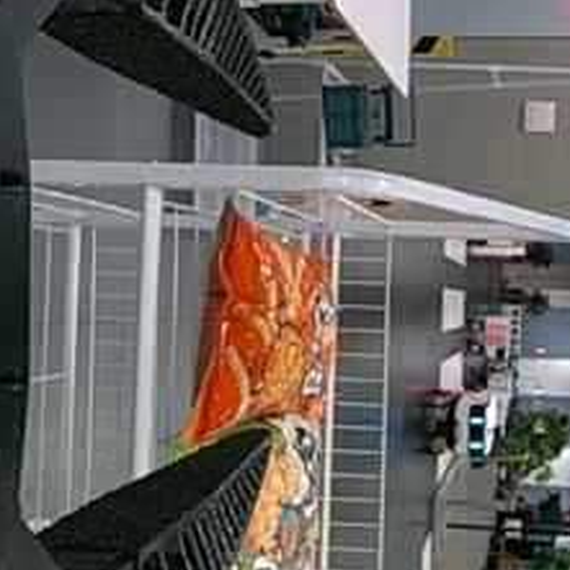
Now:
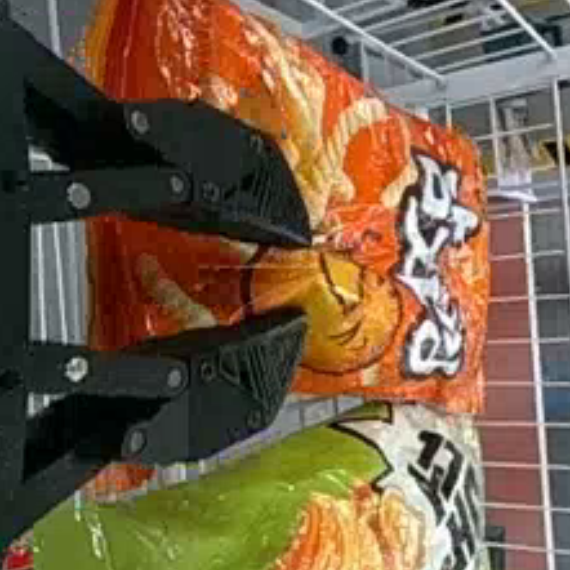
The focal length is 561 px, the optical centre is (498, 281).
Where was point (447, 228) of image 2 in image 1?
[325, 316]
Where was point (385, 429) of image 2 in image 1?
[282, 423]
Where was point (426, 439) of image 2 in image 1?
[298, 431]
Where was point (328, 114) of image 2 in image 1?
[289, 280]
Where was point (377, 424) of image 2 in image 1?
[278, 420]
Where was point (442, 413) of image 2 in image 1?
[305, 416]
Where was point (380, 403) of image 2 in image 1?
[277, 410]
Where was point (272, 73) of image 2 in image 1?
[275, 269]
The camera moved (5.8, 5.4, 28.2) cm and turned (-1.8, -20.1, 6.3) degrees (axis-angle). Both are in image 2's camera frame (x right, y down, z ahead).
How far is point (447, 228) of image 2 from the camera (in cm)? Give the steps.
Match in image 1: (325, 316)
Lens distortion: small
Without the rotation = (325, 316) rotated by (1.8, 20.1, -6.3) degrees = (530, 304)
Shift in x = 530 - 447 = 83 px
Pixels from centre = 530 - 498 = 32 px
Depth = (focal length * move right - pixels from centre * move ahead) / shift = (561 * 5.8 - 32 * 28.2) / 83 = (3253.8 - 902.4) / 83 = 2351.4 / 83 = 28.3 cm
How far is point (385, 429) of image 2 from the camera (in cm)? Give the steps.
Match in image 1: (282, 423)
Lens distortion: small
Without the rotation = (282, 423) rotated by (1.8, 20.1, -6.3) degrees = (503, 407)
Shift in x = 503 - 385 = 118 px
Pixels from centre = 503 - 498 = 5 px
Depth = (focal length * move right - pixels from centre * move ahead) / shift = (561 * 5.8 - 5 * 28.2) / 118 = (3253.8 - 141) / 118 = 3112.8 / 118 = 26.4 cm
